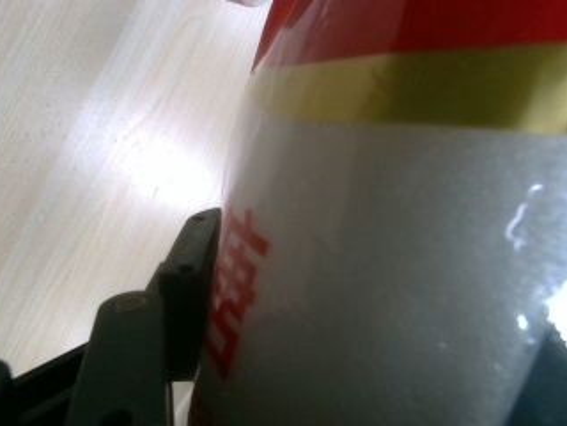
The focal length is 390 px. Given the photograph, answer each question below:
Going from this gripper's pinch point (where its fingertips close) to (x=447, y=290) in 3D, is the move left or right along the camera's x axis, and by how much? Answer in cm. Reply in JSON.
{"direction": "right", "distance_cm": 2.0}

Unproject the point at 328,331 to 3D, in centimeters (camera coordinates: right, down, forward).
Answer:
(0.7, 1.8, 6.0)

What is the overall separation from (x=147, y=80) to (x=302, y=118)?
241 millimetres

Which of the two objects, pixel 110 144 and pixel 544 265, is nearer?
pixel 544 265

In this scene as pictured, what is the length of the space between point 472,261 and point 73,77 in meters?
0.220

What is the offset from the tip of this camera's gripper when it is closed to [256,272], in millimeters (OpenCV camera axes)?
(-8, 4, -45)

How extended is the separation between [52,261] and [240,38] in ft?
0.851

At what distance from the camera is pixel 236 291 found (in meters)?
0.071

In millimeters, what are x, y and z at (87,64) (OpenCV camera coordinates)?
(-110, -83, 209)

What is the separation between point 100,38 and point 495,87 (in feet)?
0.725

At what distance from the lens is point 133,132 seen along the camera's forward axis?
0.273 meters

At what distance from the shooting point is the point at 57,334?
278 millimetres

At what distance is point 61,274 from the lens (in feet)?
0.848

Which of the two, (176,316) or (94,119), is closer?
(176,316)

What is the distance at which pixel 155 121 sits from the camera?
0.957ft

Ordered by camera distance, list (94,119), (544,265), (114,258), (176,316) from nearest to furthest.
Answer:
(544,265) → (176,316) → (94,119) → (114,258)

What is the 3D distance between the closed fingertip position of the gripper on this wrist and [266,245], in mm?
47

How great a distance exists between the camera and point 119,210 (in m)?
0.288

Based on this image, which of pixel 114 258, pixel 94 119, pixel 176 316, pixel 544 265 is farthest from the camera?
pixel 114 258

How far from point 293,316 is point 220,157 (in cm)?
32.5

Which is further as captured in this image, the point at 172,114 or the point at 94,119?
the point at 172,114

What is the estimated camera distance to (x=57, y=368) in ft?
0.231

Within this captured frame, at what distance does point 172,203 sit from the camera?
33.7cm

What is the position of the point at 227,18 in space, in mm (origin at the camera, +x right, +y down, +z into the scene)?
(-50, -172, 338)

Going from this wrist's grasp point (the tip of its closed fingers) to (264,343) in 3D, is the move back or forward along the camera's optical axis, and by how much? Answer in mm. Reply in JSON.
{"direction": "back", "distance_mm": 46}

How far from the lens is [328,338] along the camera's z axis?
0.199ft
